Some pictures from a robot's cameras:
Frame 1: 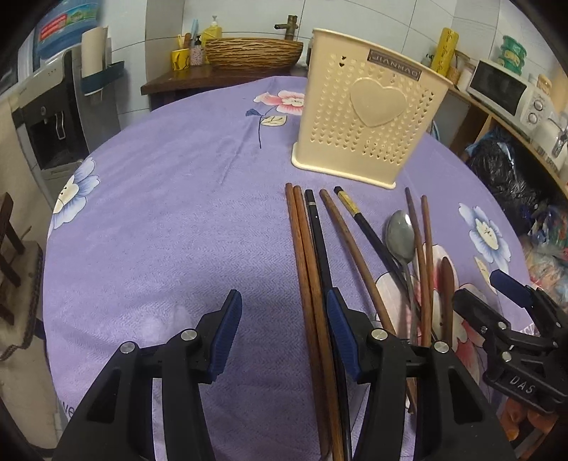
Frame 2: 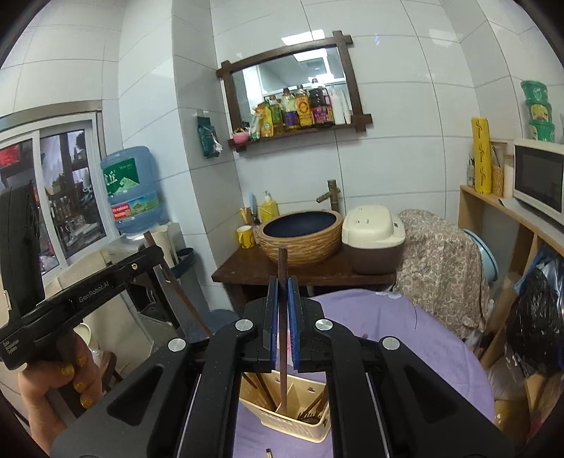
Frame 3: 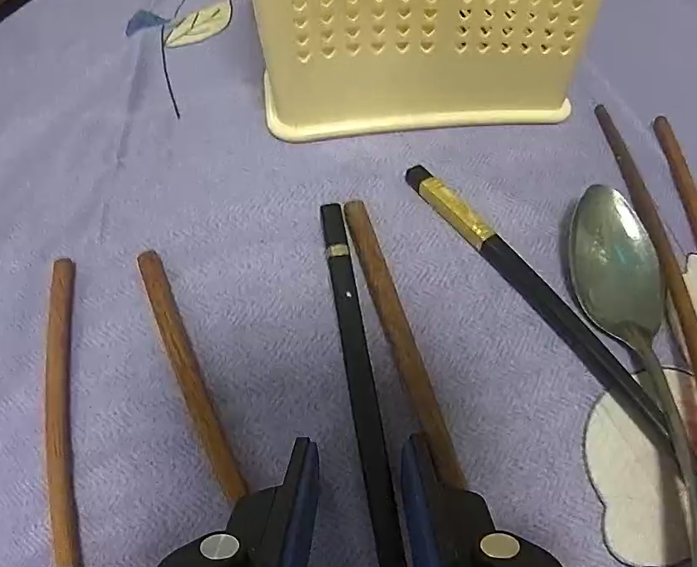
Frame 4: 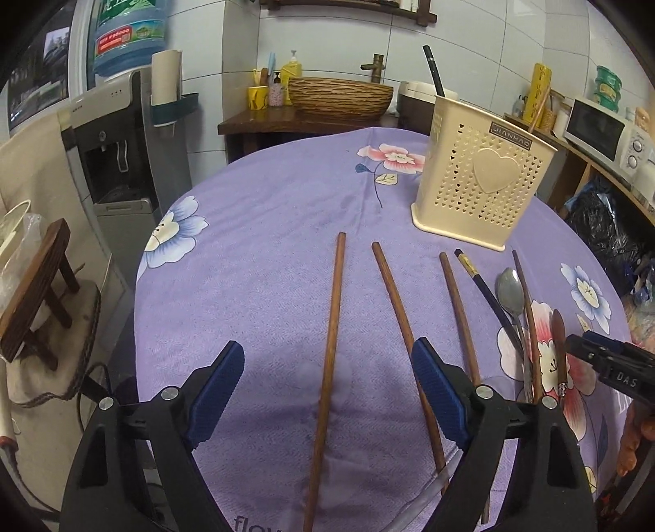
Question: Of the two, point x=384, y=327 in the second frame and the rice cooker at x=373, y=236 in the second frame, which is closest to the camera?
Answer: point x=384, y=327 in the second frame

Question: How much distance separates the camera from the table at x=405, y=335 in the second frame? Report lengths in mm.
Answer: 428

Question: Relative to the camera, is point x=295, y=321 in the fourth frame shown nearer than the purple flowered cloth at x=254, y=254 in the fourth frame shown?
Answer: yes

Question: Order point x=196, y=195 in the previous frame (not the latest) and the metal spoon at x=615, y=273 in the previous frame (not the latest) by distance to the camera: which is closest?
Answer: metal spoon at x=615, y=273 in the previous frame (not the latest)

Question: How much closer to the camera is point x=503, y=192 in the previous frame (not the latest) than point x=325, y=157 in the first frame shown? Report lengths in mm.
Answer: 46

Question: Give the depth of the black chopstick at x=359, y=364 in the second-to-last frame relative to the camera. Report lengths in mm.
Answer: 138

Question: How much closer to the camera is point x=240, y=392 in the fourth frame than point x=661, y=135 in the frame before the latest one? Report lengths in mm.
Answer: 61

